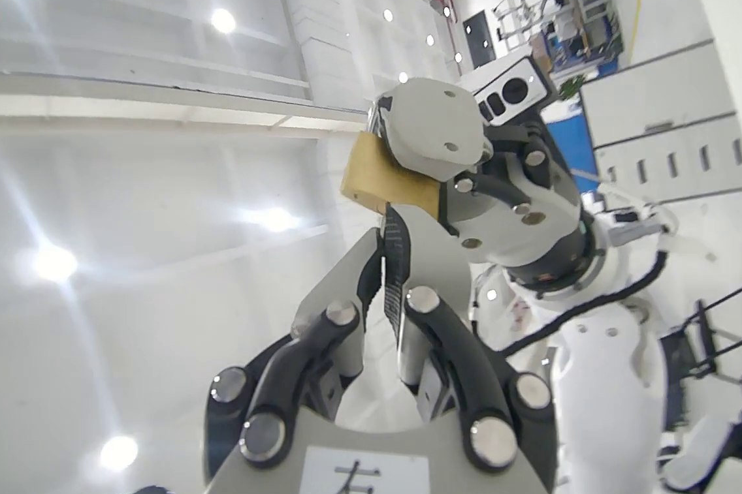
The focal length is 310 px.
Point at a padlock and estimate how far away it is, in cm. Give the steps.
Location: (383, 184)
Opposite edges: (348, 160), (439, 205)
Apparent span = sqrt((439 - 348)^2 + (205 - 160)^2) = 102 px
Actual span: about 4.6 cm
Distance from the camera = focal length * actual span / apparent span = 310 * 4.6 / 102 = 14.0 cm
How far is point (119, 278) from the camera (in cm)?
293.8
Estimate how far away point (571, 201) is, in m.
0.173
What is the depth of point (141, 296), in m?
3.037
